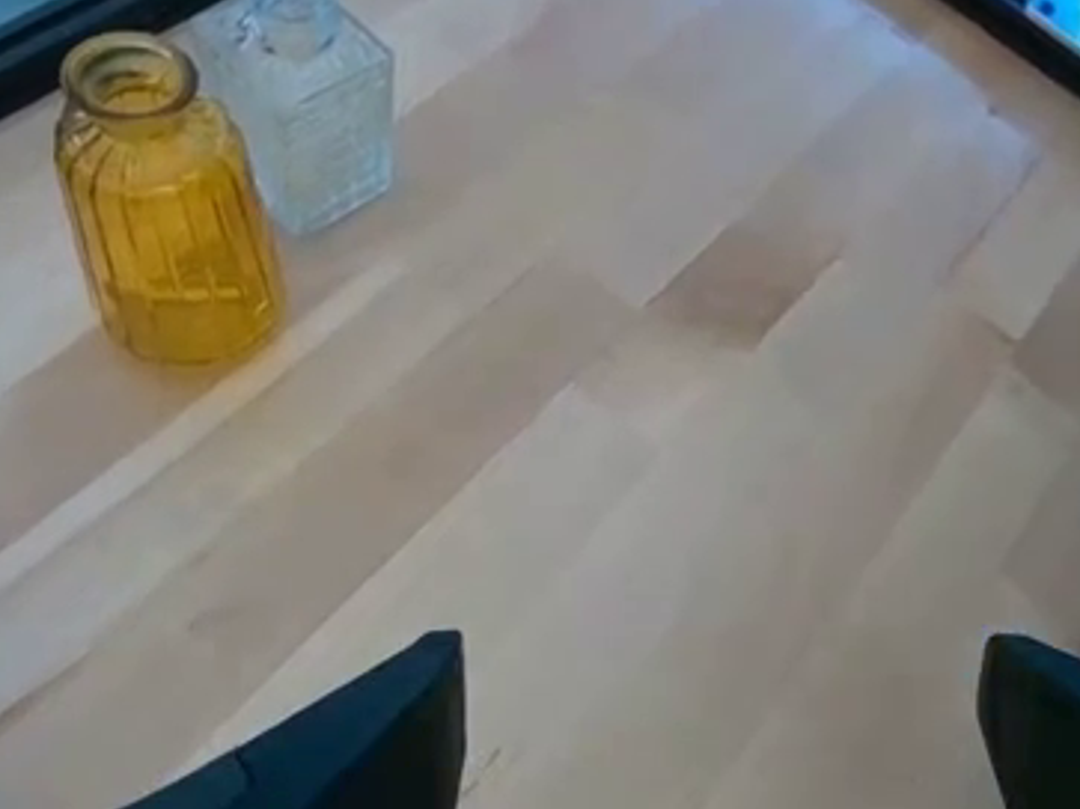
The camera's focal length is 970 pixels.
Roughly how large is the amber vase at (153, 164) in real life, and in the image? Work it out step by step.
True size ≈ 11.3 cm
Endpoints: (118, 34), (207, 361)
Size in the image = √((207 - 118)² + (361 - 34)²) = 339 px
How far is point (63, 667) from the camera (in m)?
0.308
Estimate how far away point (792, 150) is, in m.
0.484
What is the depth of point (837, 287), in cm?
45.2
